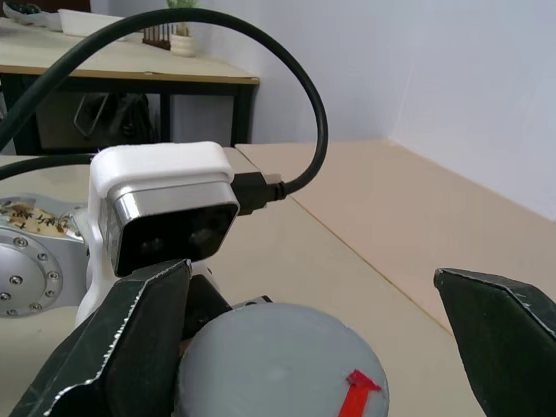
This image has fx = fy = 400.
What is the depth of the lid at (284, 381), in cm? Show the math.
Physical span ≈ 4.5 cm
Edge pixels: (184, 354), (388, 409)
Span in the image = √((388 − 184)² + (409 − 354)²) = 211 px
Depth = focal length × physical span ÷ span in the image = 400 × 4.5 ÷ 211 = 8.5 cm
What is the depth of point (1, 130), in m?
0.136
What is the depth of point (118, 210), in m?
0.122
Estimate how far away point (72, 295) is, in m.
0.201
